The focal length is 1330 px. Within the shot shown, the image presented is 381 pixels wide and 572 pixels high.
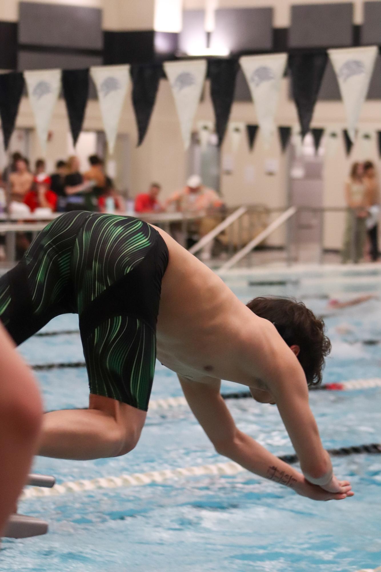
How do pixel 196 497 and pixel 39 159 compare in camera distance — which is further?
pixel 39 159

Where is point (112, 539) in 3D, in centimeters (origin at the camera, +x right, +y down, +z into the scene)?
(-25, 80, 423)

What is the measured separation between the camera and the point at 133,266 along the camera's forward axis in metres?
2.95

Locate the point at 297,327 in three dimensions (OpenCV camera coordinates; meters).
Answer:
(0.28, 0.11, 3.46)

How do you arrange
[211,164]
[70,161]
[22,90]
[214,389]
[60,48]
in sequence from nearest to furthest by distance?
[214,389] < [22,90] < [70,161] < [60,48] < [211,164]

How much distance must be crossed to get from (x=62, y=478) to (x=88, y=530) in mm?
882

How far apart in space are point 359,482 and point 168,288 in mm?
2467

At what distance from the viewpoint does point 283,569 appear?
3.94 m

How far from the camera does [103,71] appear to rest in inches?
449

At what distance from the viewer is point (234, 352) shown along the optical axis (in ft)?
10.4

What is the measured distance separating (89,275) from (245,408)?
14.7ft

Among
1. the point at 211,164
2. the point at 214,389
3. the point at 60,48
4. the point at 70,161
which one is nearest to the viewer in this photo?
the point at 214,389

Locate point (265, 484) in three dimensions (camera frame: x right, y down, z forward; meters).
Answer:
(0.29, 0.78, 5.25)

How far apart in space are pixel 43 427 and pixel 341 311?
1068 cm

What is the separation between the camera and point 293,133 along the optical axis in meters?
23.3

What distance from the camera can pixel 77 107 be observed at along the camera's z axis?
11757 mm

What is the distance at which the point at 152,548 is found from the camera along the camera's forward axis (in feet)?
13.6

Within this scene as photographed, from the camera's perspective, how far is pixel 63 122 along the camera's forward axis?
77.9 feet

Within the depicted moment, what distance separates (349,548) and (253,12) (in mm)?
20672

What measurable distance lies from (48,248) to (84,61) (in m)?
20.9

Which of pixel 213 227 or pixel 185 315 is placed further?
pixel 213 227

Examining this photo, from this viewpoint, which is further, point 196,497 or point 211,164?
point 211,164

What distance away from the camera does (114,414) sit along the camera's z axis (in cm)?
288
